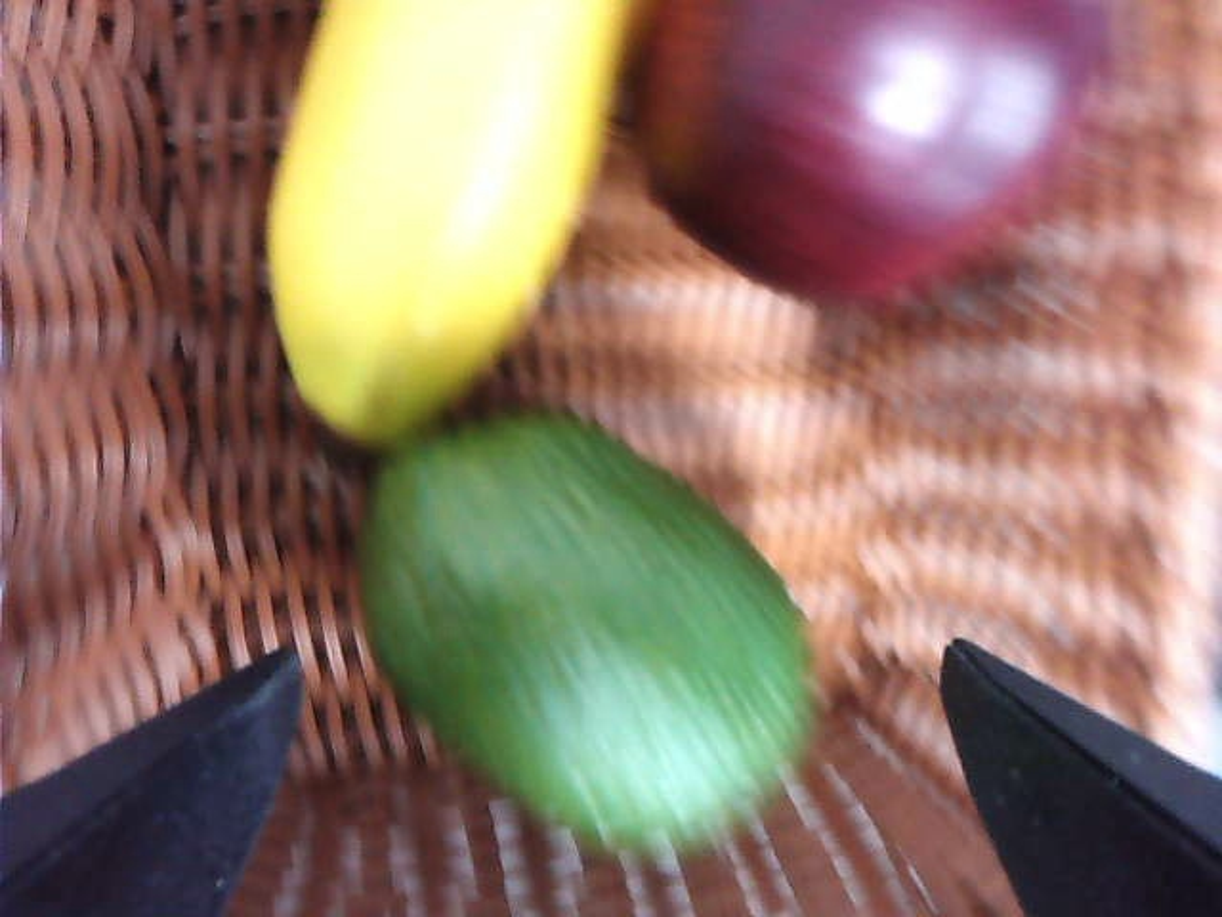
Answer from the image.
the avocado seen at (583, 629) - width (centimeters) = 5.2
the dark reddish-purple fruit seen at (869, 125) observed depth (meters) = 0.110
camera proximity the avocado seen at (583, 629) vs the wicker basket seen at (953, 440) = avocado
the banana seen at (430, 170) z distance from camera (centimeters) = 11.4
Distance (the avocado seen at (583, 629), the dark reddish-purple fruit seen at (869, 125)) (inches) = 3.0
